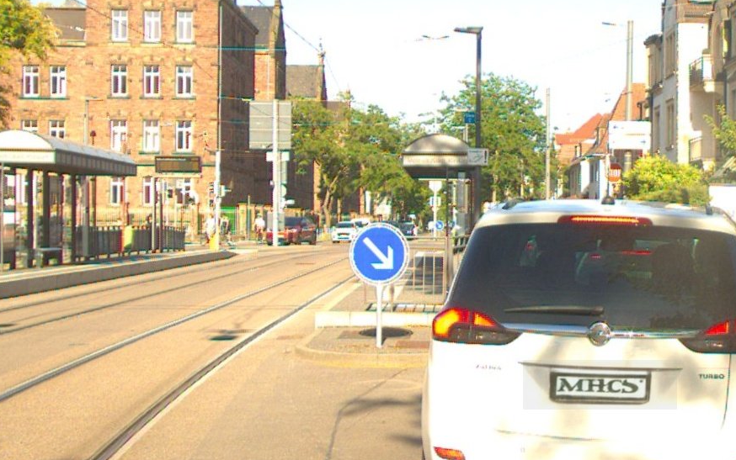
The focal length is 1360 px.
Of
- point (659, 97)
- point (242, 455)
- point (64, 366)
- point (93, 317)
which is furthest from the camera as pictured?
point (659, 97)

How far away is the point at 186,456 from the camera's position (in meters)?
9.04

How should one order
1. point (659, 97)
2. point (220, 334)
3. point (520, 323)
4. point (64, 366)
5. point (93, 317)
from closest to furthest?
point (520, 323) → point (64, 366) → point (220, 334) → point (93, 317) → point (659, 97)

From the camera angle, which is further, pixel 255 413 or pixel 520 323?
pixel 255 413

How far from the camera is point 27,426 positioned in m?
10.6

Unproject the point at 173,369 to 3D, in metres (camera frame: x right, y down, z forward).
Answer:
(-2.00, 1.38, 14.52)

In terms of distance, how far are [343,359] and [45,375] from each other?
9.81 ft

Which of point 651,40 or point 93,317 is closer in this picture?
point 93,317

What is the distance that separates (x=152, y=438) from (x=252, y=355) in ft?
19.0

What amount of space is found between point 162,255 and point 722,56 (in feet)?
98.2

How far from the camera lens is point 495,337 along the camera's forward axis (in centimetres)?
633

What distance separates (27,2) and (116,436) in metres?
53.4

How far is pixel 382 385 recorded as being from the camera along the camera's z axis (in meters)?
12.7

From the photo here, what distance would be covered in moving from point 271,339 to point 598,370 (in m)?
11.9

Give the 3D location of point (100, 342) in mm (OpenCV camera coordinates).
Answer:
(-3295, 1338, 17483)

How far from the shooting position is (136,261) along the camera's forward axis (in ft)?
133

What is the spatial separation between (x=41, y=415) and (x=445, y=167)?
22327mm

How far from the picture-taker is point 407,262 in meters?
17.9

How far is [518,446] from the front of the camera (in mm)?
6163

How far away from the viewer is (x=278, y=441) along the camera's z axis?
960 centimetres

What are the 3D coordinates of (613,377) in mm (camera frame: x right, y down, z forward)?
(1132, 651, 6208)

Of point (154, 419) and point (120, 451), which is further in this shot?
point (154, 419)

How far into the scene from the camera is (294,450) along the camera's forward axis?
30.7 ft
